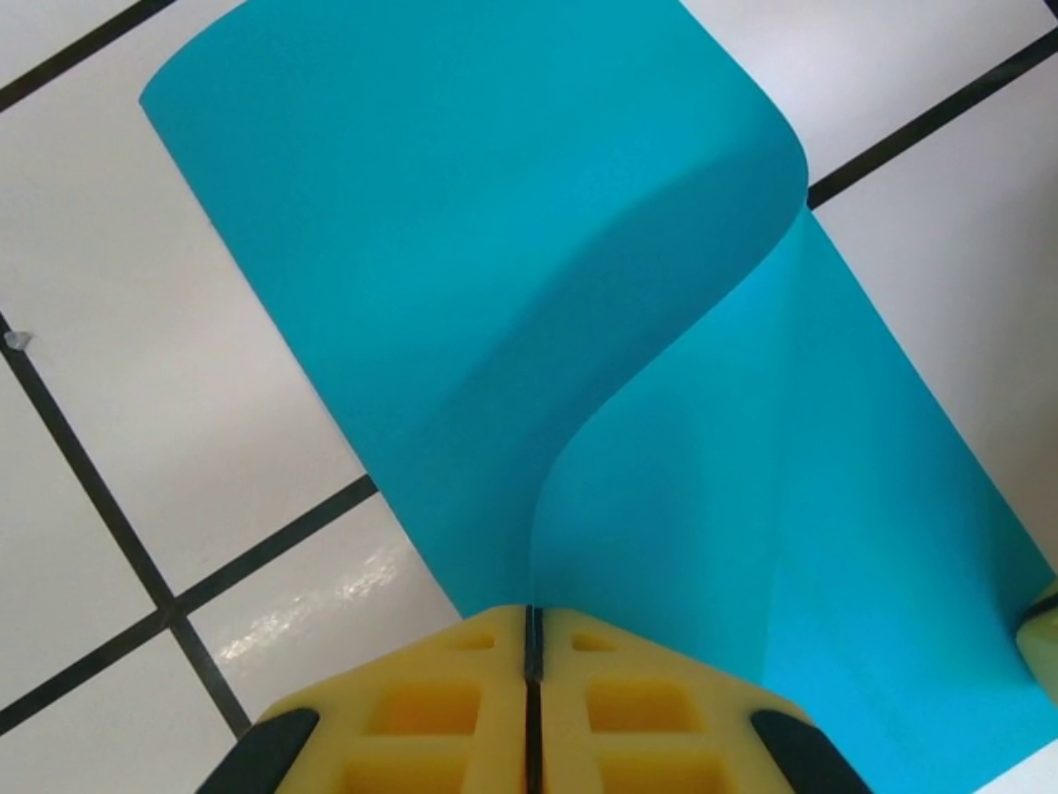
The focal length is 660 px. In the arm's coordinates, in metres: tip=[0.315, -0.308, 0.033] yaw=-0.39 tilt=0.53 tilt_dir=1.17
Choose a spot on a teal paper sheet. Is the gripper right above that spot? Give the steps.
Teal paper sheet: at (523, 232)
Spot straight below the gripper: (533, 602)
Gap right in the picture ≈ -0.002 m
Gap up in the picture ≈ 0.067 m
Picture right, in the arm's axes = (cos(yaw), sin(yaw)) = (cos(-0.39), sin(-0.39)) = (0.925, -0.380)
Picture up, in the arm's axes = (-sin(yaw), cos(yaw)) = (0.380, 0.925)
Move = gap right × picture right + gap up × picture up = -0.002 × (0.925, -0.380) + 0.067 × (0.380, 0.925) = (0.024, 0.063) m
Goal = tip + move = (0.315, -0.308) + (0.024, 0.063) = (0.339, -0.245) m
Length of the move = √(0.024² + 0.063²) = 0.067 m
Lined up (within 0.02 m)? 0.067 ≥ 0.02, so no
